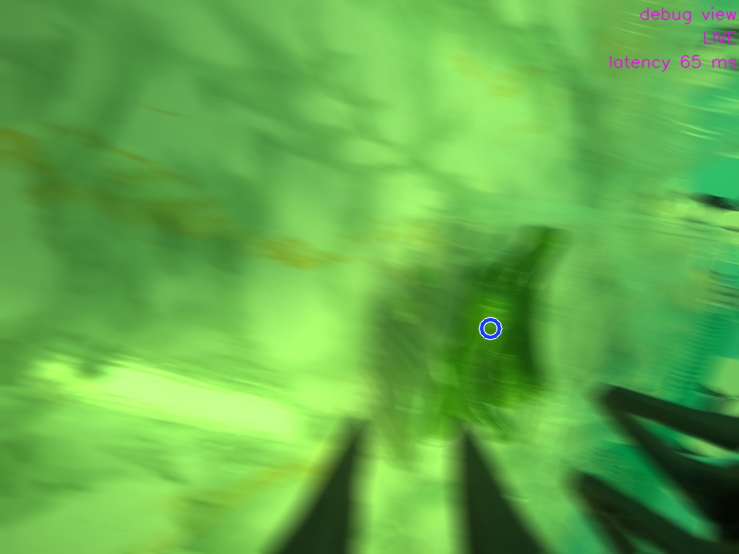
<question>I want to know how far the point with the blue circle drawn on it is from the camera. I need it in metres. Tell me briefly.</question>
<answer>Approximately 0.160 metres.</answer>
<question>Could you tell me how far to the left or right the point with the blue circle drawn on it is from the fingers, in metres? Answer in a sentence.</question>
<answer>I'd say 0.045 metres right.</answer>
